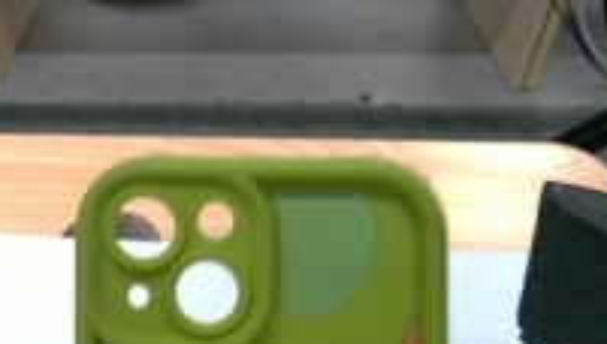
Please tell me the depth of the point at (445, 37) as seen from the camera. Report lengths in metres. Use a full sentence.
The range from the camera to the point at (445, 37) is 1.691 m.
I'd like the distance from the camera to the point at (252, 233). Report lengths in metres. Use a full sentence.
Relative to the camera, the point at (252, 233) sits at a depth of 0.140 m.
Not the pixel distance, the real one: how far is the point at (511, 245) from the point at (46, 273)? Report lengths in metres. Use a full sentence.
As the crow flies, the point at (511, 245) to the point at (46, 273) is 0.205 m.
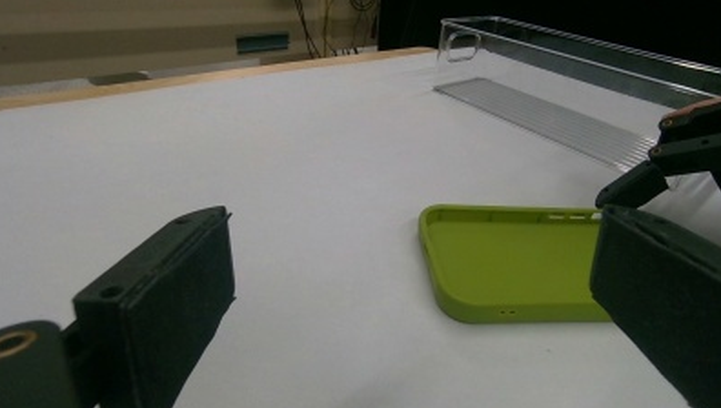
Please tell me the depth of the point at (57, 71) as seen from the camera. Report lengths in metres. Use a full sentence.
The range from the camera to the point at (57, 71) is 1.171 m.
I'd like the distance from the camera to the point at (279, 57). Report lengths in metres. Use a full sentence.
Relative to the camera, the point at (279, 57) sits at a depth of 1.569 m.
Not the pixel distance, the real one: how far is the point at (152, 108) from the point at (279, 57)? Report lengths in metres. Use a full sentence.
As the crow flies, the point at (152, 108) to the point at (279, 57) is 1.328 m.
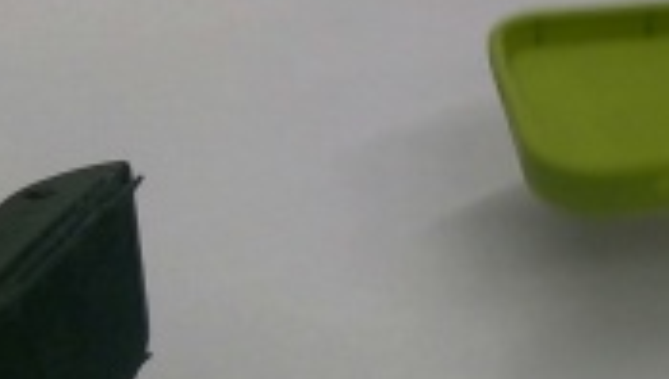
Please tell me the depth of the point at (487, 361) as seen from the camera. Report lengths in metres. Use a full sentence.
The range from the camera to the point at (487, 361) is 0.188 m.
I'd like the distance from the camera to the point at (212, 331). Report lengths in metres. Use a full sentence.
Relative to the camera, the point at (212, 331) sits at a depth of 0.198 m.
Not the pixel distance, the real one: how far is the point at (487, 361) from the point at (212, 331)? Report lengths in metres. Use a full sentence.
As the crow flies, the point at (487, 361) to the point at (212, 331) is 0.064 m.
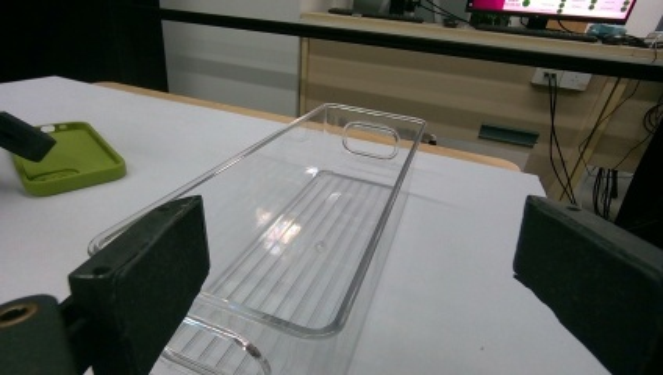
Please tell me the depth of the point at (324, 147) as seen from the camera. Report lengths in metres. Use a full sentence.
The range from the camera to the point at (324, 147) is 0.351 m.
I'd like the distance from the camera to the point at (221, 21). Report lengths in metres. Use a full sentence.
Relative to the camera, the point at (221, 21) sits at a depth of 1.243 m.
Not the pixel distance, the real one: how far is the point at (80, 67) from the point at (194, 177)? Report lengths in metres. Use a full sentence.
As the crow flies, the point at (80, 67) to the point at (194, 177) is 1.515 m.
